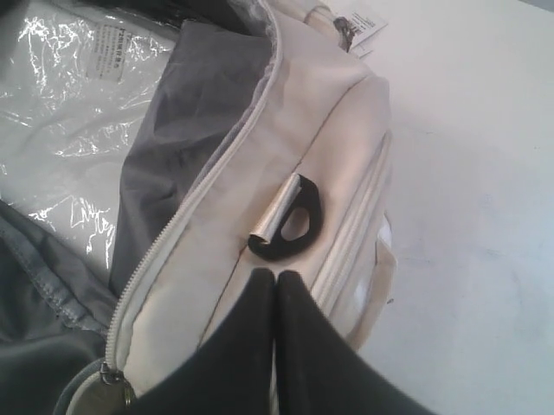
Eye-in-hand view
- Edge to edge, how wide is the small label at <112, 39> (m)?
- 0.029 metres
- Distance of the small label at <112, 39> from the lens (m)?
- 0.379 metres
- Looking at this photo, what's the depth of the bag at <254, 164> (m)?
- 0.234 metres
